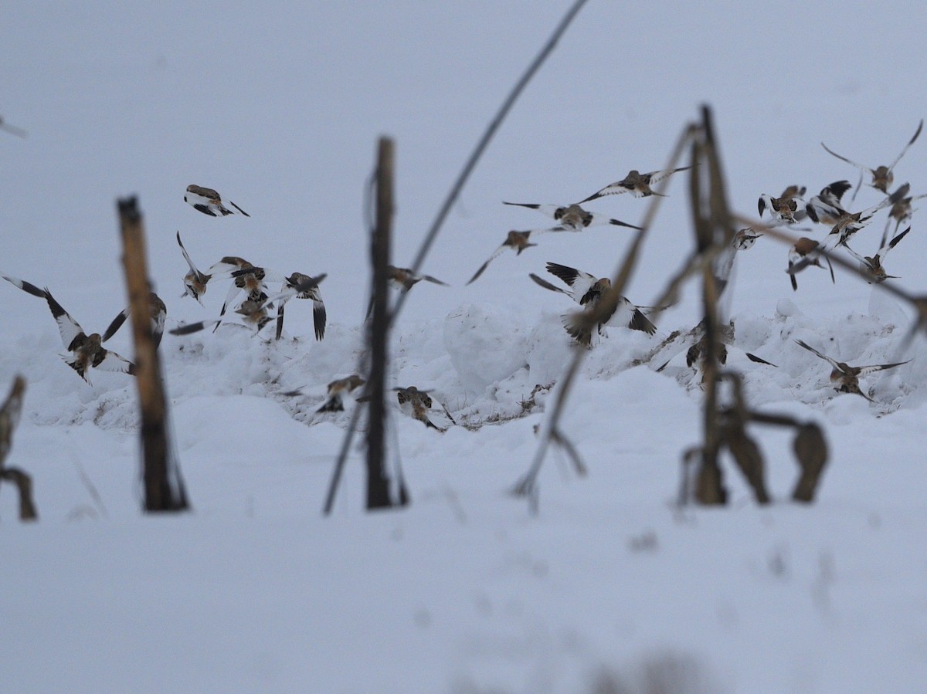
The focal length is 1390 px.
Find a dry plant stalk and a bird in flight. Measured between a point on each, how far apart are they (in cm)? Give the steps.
Dry plant stalk: at (589, 323), depth ≈ 178.4 cm
Bird in flight: at (209, 202), depth ≈ 368.6 cm
Offset across the image ≈ 90.3 cm
Depth offset = 368.6 − 178.4 = 190.2 cm
Distance = √(offset across the image² + depth offset²) = √(90.3² + 190.2²) = 210.5 cm
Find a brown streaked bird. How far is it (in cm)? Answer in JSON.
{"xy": [572, 217], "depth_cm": 301.6}
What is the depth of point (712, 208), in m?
1.790
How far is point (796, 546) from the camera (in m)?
1.743
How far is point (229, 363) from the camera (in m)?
4.844
